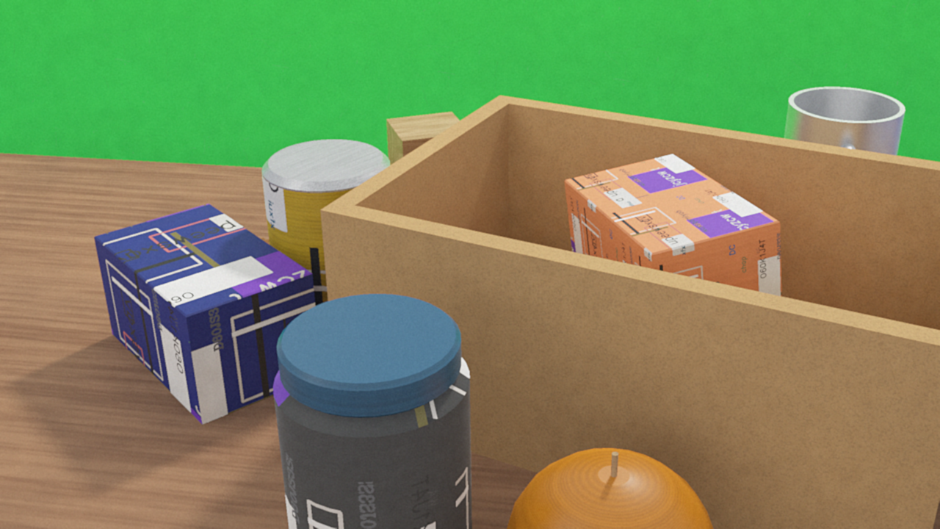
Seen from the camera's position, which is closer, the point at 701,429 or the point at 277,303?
the point at 701,429

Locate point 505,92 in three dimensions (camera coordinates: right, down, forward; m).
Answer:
(0.036, -0.173, 1.087)

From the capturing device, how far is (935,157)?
1.041 metres

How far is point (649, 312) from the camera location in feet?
1.538

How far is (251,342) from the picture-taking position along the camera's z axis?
579 millimetres

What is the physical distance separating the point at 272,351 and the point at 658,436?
219 mm

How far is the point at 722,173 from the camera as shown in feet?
2.062

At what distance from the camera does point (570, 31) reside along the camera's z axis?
104.8 cm

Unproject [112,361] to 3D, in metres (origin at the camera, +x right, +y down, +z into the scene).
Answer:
(-0.211, 0.058, 0.637)

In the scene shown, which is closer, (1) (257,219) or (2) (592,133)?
(2) (592,133)

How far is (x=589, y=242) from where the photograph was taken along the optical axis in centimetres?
58.2

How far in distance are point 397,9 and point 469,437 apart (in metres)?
0.717

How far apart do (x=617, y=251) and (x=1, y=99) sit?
2.946 ft

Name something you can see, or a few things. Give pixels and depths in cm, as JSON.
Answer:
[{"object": "box", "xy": [202, 306], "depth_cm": 55.6}]

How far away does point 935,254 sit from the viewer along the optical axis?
1.933 feet

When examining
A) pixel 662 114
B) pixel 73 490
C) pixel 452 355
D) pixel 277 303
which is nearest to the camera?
pixel 452 355

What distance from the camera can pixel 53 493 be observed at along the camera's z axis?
20.84 inches

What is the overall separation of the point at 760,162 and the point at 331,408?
33.1 cm
